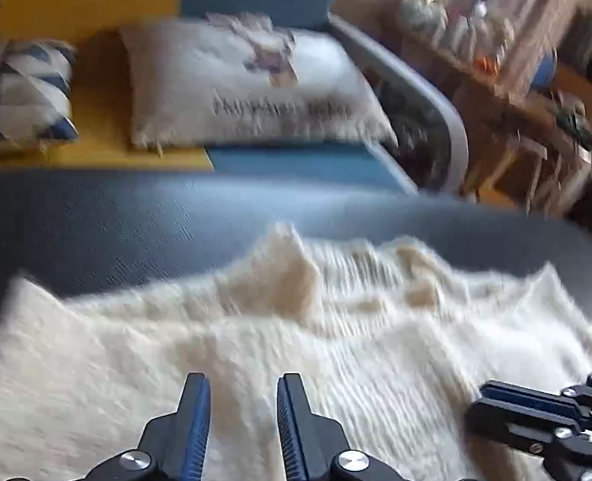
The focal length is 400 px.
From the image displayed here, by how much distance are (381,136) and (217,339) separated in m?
0.746

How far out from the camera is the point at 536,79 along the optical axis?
1.454 meters

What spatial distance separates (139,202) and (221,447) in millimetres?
168

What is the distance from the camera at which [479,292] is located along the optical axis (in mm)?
266

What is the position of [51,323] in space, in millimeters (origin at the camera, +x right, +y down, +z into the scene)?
(-93, 31, 130)

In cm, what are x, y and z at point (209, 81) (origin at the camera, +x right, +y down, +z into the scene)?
(-13.6, -26.7, 61.4)

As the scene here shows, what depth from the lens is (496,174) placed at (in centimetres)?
120.0

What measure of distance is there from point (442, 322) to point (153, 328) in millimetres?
159

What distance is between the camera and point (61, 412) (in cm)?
10.6

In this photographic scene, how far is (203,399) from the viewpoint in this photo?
9.9 cm

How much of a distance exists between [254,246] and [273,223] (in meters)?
0.027

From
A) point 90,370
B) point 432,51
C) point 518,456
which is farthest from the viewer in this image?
point 432,51

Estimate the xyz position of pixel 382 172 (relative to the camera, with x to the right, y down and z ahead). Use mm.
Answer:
(173, -135, 771)

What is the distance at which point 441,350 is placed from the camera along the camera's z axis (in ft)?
0.610

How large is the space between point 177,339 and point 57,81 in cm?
58.3

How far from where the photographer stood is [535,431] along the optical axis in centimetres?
13.5

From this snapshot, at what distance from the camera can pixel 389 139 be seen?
32.56 inches

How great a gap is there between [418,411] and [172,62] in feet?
2.080

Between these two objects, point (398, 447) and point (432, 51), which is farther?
point (432, 51)

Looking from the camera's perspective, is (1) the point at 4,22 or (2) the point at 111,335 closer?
(2) the point at 111,335

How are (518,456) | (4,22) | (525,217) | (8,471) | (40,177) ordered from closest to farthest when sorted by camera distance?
(8,471) < (518,456) < (40,177) < (525,217) < (4,22)

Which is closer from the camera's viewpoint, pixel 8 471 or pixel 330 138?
pixel 8 471

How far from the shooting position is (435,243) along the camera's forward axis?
12.24 inches
